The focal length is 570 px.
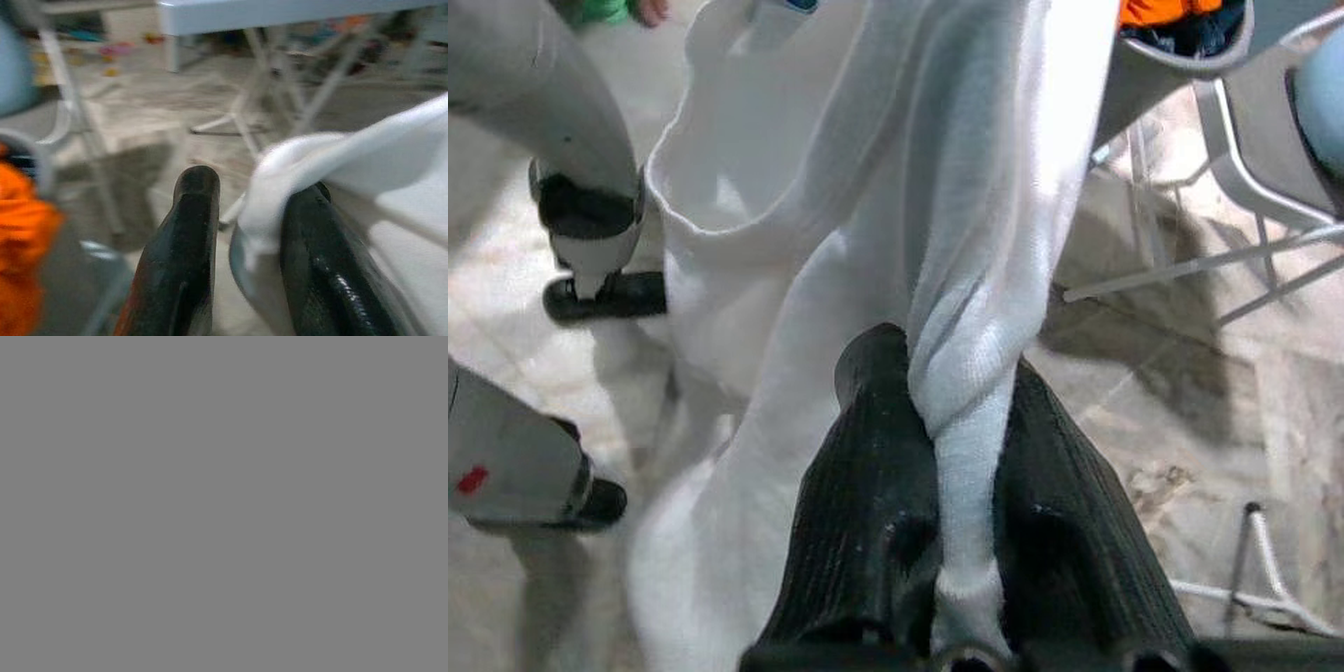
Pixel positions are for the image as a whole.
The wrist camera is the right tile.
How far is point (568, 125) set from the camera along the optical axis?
404 millimetres

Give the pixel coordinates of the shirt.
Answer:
[974,322]

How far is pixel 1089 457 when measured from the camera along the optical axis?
0.206ft

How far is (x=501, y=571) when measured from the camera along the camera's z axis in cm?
71.0

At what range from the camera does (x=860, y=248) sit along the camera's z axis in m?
0.099

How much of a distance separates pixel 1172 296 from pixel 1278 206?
0.393 metres

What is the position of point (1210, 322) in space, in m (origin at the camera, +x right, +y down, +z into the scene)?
(0.685, -0.017, 1.233)

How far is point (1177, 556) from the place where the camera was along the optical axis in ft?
3.371

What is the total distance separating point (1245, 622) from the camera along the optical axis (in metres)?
1.020

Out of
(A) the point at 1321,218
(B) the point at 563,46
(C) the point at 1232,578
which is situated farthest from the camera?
(C) the point at 1232,578

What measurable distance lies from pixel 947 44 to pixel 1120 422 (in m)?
1.111

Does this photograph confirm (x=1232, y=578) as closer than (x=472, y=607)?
No

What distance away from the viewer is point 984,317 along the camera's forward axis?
0.199ft

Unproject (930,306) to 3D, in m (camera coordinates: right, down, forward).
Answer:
(0.004, -0.003, 0.065)

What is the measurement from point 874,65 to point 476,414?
14.64 inches

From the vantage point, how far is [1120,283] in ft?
3.410

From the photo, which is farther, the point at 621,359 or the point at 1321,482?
the point at 1321,482

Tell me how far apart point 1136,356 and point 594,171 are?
1.004m
